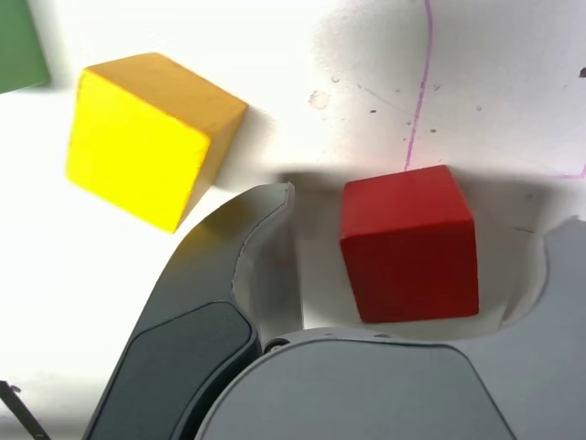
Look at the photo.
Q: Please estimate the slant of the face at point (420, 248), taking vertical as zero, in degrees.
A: Approx. 85°.
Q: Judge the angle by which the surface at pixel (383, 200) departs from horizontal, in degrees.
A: Approx. 89°.
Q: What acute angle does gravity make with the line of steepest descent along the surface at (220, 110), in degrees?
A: Approx. 1°.
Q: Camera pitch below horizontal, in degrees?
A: Approx. 57°.
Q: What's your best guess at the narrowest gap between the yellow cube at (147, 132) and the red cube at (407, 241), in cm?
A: Approx. 4.5 cm.
